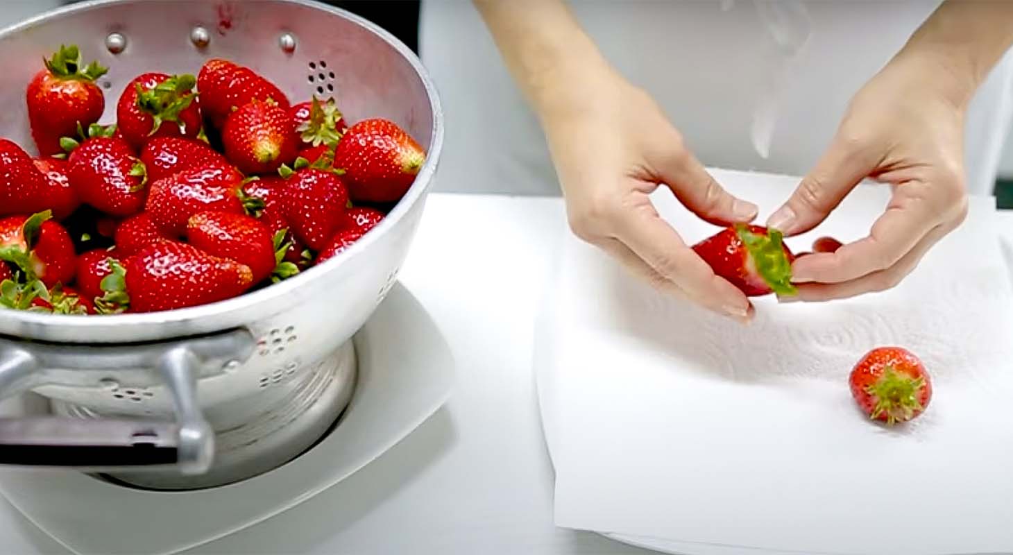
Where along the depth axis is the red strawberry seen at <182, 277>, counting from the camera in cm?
That's 72.7 centimetres.

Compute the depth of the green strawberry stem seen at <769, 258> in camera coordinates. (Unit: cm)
Maybe 82.9 centimetres.

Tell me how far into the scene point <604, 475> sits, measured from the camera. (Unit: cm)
I'd say 78.5 centimetres.

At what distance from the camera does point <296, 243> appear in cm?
Looks like 79.2 centimetres.

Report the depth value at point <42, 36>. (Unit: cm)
Approximately 83.3 centimetres.

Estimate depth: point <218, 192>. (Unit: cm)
It's about 78.6 centimetres away.

